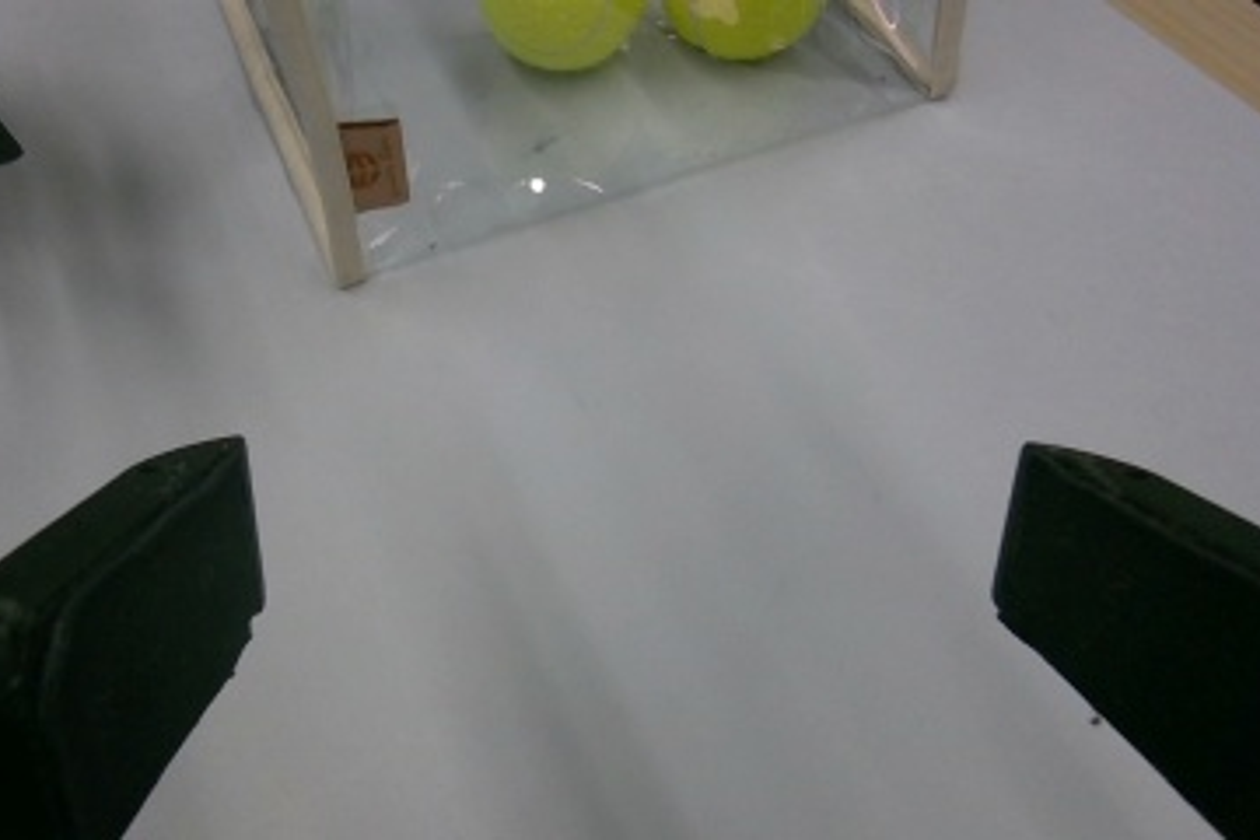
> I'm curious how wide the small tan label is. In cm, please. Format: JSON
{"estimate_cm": 1.6}
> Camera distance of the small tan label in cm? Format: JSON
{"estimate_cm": 22.3}
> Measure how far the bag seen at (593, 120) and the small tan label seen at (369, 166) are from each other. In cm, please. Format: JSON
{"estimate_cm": 10.7}
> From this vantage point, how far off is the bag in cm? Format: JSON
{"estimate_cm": 29.4}
